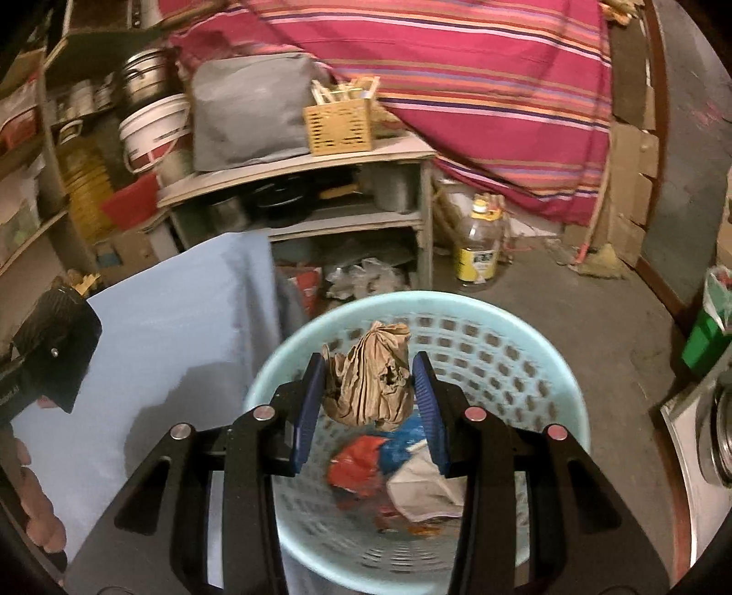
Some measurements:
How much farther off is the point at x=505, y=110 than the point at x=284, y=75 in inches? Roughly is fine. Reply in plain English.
9 in.
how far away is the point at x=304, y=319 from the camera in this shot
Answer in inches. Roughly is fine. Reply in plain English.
18 in from the camera.
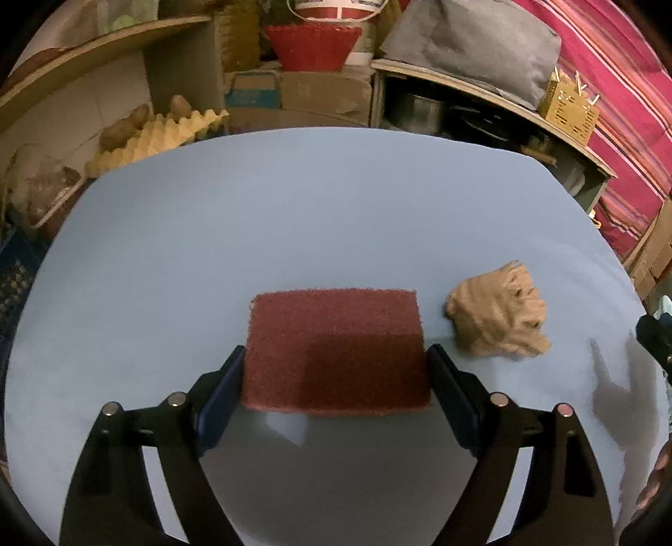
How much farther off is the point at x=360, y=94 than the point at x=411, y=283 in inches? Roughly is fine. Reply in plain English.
11 in.
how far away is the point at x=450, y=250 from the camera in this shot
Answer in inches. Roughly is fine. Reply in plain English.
7 in from the camera.
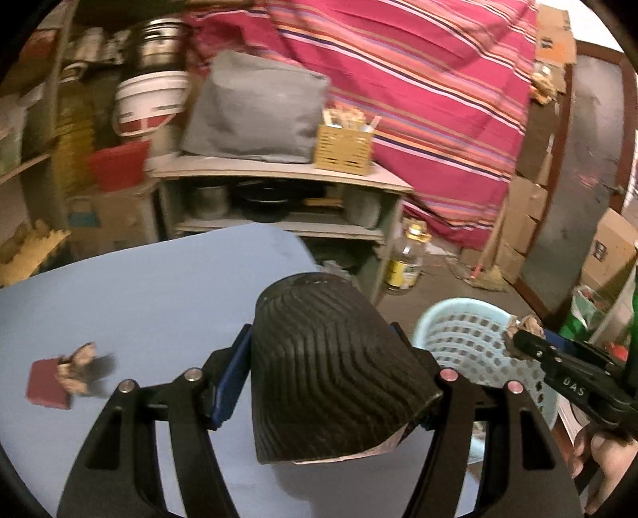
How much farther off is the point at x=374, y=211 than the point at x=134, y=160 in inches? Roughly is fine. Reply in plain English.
11 in.
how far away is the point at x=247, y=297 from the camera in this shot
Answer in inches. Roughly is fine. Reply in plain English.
12 in from the camera.
